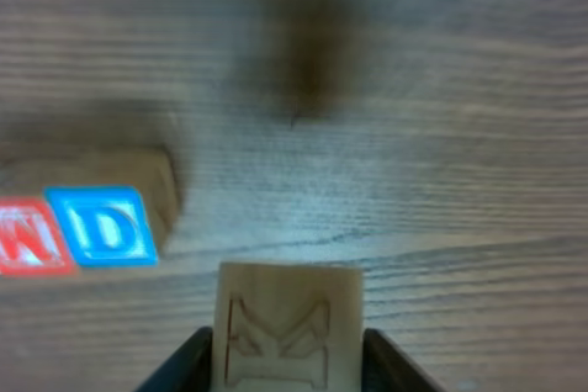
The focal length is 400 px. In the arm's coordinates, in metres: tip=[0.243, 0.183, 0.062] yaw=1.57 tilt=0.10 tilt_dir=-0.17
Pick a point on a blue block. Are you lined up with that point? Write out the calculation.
Blue block: pixel (100, 212)
Where the gripper would land: (291, 205)
Error right in the picture ≈ -0.059 m
Error up in the picture ≈ 0.013 m
Picture right, in the arm's axes = (cos(yaw), sin(yaw)) = (cos(1.57), sin(1.57)) = (0.001, 1.000)
Picture up, in the arm's axes = (-sin(yaw), cos(yaw)) = (-1.000, 0.001)
Move = error right × picture right + error up × picture up = -0.059 × (0.001, 1.000) + 0.013 × (-1.000, 0.001) = (-0.013, -0.059) m
Goal = tip + move = (0.243, 0.183) + (-0.013, -0.059) = (0.230, 0.124) m
Length of the move = √((-0.013)² + (-0.059)²) = 0.060 m
Lined up (within 0.02 m)? 0.060 ≥ 0.02, so no
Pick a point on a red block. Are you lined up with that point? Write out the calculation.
Red block: pixel (12, 222)
Where the gripper would land: (291, 205)
Error right in the picture ≈ -0.089 m
Error up in the picture ≈ 0.008 m, ignoring height (the point only appears below the landing spot because of the viewpoint)
Picture right, in the arm's axes = (cos(yaw), sin(yaw)) = (cos(1.57), sin(1.57)) = (0.001, 1.000)
Picture up, in the arm's axes = (-sin(yaw), cos(yaw)) = (-1.000, 0.001)
Move = error right × picture right + error up × picture up = -0.089 × (0.001, 1.000) + 0.008 × (-1.000, 0.001) = (-0.008, -0.089) m
Goal = tip + move = (0.243, 0.183) + (-0.008, -0.089) = (0.235, 0.094) m
Length of the move = √((-0.008)² + (-0.089)²) = 0.089 m
Lined up (within 0.02 m)? 0.089 ≥ 0.02, so no
